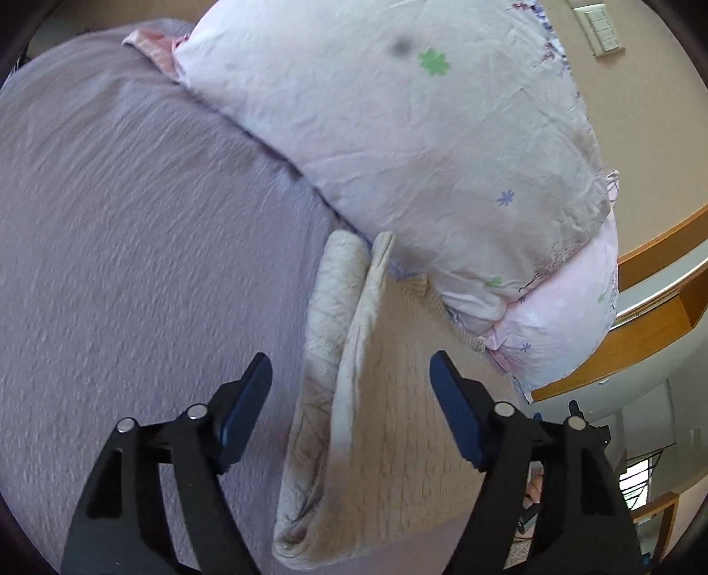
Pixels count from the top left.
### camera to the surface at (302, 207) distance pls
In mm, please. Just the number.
198

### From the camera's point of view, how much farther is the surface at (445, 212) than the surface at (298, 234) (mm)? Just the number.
29

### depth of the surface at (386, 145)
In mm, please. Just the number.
169

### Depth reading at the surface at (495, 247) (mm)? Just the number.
251

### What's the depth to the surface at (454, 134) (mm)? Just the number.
165

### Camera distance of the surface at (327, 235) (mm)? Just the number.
208

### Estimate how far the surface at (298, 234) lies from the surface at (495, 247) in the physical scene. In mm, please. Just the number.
197

